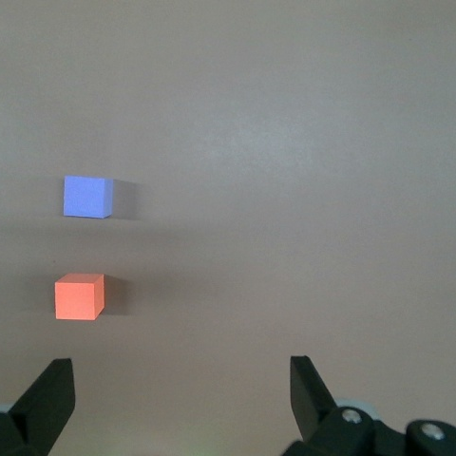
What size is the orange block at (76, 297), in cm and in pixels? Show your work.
Physical size ≈ 8.0 cm
Edge pixels: (54, 297), (104, 297)
Size in pixels = 104 − 54 = 50 px
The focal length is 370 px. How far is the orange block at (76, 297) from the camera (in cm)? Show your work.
Distance from the camera = focal length × physical size ÷ size in pixels = 370 × 8.0 ÷ 50 = 59.2 cm
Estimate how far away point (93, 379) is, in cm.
66.1
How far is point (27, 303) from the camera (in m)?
0.638
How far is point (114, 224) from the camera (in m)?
0.620
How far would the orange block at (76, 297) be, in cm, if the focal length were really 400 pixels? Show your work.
Distance from the camera = focal length × physical size ÷ size in pixels = 400 × 8.0 ÷ 50 = 64.0 cm
